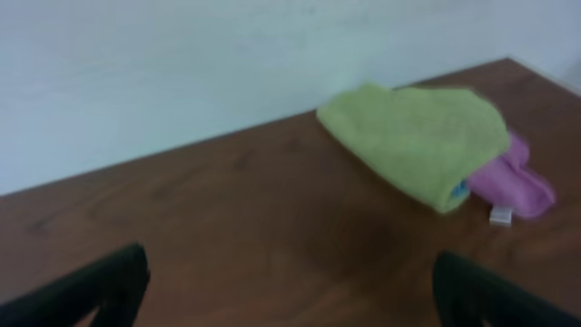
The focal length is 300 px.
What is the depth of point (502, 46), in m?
0.559
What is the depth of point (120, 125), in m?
0.504
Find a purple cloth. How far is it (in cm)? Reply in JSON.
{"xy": [503, 182], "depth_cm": 33.6}
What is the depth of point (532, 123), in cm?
42.9
